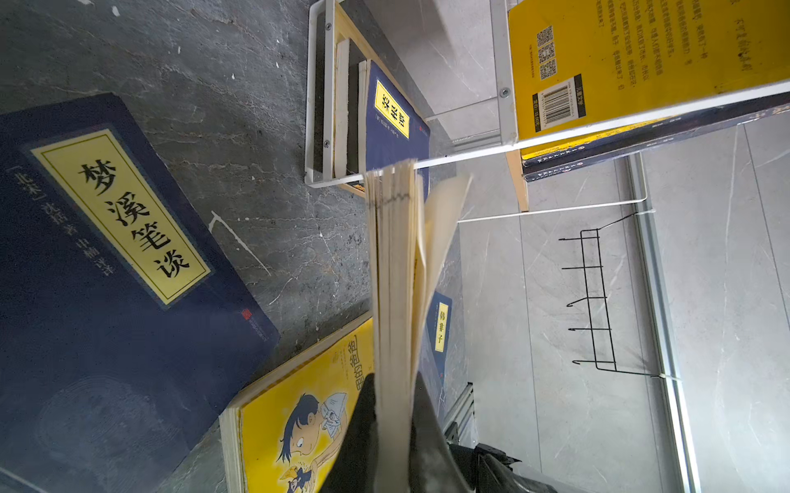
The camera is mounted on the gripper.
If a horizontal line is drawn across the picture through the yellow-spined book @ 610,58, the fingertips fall below it.
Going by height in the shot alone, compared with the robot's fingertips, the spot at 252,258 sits higher.
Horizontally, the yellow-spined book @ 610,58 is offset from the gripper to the right.
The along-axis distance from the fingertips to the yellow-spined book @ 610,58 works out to 18.8 centimeters.
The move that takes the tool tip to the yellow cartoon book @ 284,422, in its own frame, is 8.9 centimeters to the left, 14.2 centimeters down and 7.7 centimeters forward.
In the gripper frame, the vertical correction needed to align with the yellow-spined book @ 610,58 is 10.6 centimeters up.
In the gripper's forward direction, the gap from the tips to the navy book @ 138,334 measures 5.5 centimeters.
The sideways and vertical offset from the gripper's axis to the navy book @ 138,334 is 14.2 centimeters to the left and 2.9 centimeters down.
